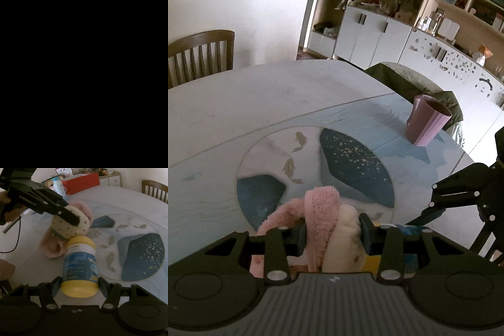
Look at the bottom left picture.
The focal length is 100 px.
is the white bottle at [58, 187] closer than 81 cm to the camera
Yes.
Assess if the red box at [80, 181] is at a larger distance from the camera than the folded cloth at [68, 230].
Yes.
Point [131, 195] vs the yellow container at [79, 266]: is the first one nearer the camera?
No.
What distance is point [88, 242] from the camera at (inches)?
6.5 in.
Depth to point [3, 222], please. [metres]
0.163 m.
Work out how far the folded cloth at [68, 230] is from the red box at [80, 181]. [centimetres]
56.6 cm.
